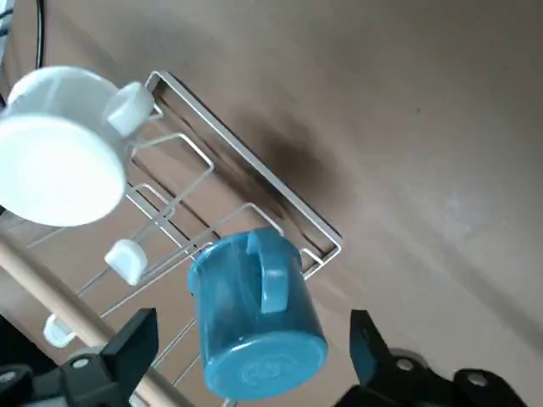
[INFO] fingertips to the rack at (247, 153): Left: 1.8 cm; up: 8.1 cm; forward: 15.7 cm
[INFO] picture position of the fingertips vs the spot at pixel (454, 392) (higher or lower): Higher
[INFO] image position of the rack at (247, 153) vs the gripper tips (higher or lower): Higher
